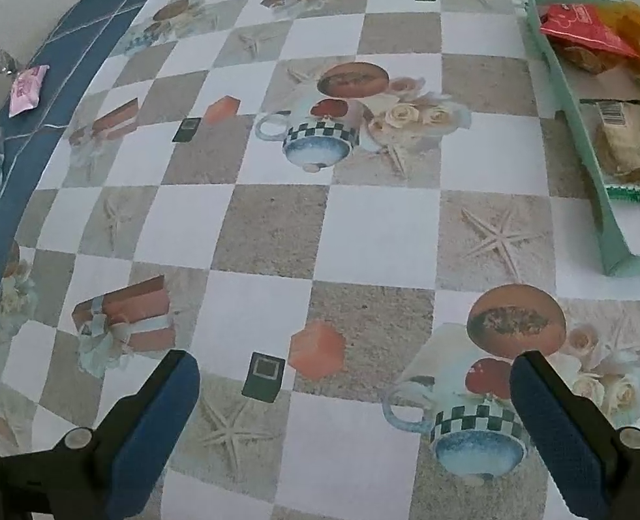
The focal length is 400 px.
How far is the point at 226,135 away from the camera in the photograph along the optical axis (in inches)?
11.09

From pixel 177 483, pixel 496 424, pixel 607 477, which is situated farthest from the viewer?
pixel 177 483

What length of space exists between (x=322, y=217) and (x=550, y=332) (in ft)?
0.47

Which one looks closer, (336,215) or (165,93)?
(336,215)

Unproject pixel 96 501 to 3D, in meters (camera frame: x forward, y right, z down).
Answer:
(0.054, -0.041, 0.044)

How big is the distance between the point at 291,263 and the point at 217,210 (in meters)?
0.07

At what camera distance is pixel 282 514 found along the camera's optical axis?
17.4cm

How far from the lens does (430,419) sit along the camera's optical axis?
0.18 m

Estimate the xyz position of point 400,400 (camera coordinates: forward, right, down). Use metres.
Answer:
(0.184, 0.038, 0.069)

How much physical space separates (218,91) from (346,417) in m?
0.27

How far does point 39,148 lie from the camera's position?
0.36 metres

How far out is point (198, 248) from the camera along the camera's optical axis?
0.25 meters

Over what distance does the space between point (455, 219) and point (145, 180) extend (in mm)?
228

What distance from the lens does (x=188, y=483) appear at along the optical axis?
0.19 meters

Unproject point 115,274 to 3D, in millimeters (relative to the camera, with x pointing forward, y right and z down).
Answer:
(260, -147, 11)

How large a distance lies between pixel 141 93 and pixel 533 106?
342 mm

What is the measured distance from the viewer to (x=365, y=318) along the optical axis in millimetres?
205

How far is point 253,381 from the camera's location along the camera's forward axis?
0.21 metres

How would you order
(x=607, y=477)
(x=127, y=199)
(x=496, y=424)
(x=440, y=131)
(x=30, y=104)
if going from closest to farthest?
(x=607, y=477) < (x=496, y=424) < (x=440, y=131) < (x=127, y=199) < (x=30, y=104)

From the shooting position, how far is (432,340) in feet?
0.63

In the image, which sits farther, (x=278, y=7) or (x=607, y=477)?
(x=278, y=7)

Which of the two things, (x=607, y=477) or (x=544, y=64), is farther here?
(x=544, y=64)

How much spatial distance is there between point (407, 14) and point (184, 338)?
0.31m
